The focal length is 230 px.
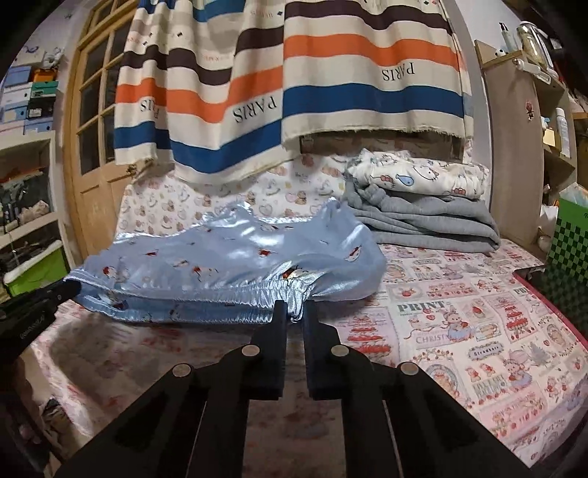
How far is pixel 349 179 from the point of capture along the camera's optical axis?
38.1 cm

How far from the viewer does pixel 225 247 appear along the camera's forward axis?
1.070ft

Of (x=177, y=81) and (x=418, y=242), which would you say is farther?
(x=177, y=81)

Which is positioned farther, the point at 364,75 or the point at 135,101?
the point at 135,101

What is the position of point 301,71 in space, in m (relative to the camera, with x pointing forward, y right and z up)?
(0.360, 0.013, 0.361)

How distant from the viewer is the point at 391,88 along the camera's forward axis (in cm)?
44.0

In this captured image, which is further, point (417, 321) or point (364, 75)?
point (364, 75)

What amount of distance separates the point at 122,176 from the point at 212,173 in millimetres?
652

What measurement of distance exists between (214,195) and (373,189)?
412 mm

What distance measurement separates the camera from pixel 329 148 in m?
0.516

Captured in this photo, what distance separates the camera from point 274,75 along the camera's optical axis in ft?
1.418

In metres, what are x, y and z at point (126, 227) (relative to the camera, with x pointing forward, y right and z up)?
(0.593, -0.556, 0.067)

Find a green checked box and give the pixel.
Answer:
(570, 238)

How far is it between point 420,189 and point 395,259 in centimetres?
13.8

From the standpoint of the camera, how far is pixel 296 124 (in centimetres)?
39.7

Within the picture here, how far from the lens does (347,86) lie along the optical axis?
385mm

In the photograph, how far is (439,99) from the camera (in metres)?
0.359

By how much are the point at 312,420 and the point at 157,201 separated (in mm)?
691
